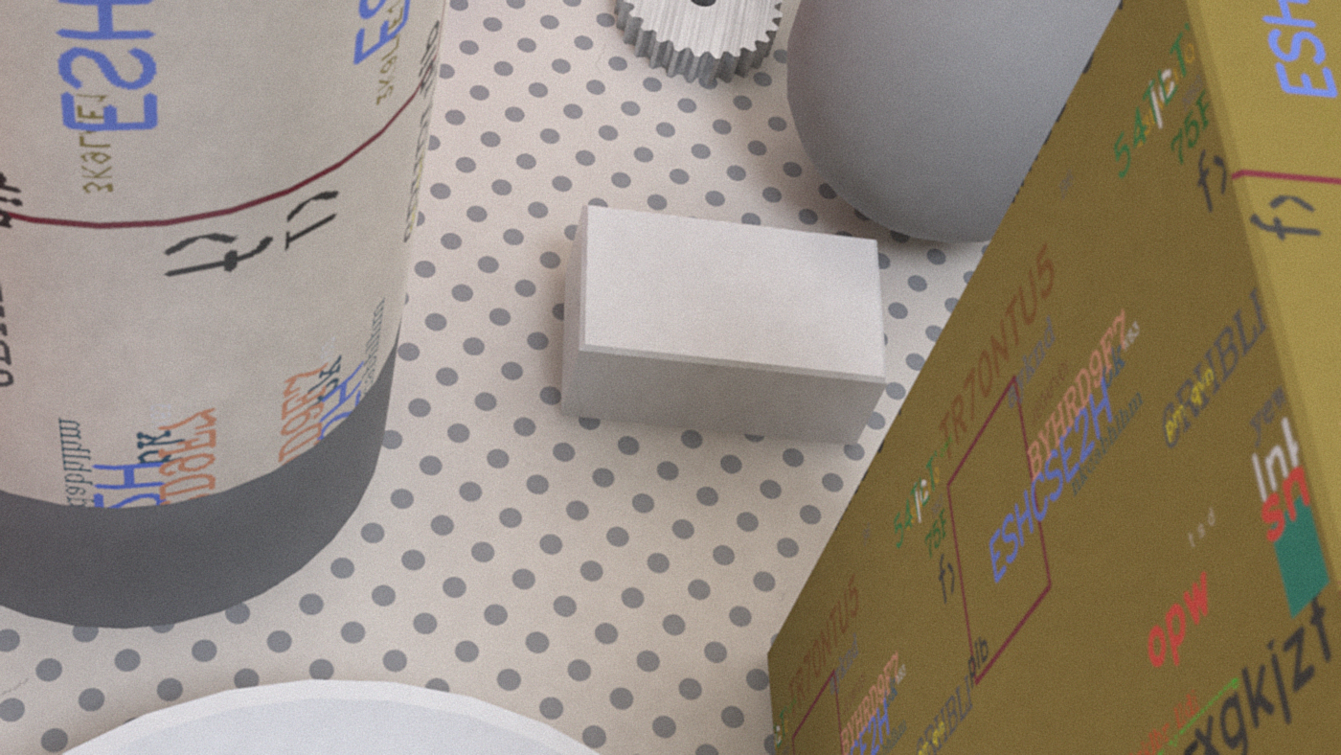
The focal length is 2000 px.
I'd like the distance from the camera to the block at (x=721, y=327). 35.2 cm.
What's the depth to pixel (x=1062, y=439)? 22.0 cm.
Which is at a greater distance from the camera, pixel (x=284, y=550) or pixel (x=1125, y=343)? Pixel (x=284, y=550).
Camera-to-pixel (x=41, y=427) range? 27.3 cm.
farther from camera: pixel (x=596, y=11) than pixel (x=712, y=244)? True or false? True.
Quick one: depth of pixel (x=1119, y=653)? 20.2 cm.
Report the point-to-point distance between pixel (x=712, y=244) and the block at (x=721, y=327). 1.8 cm.
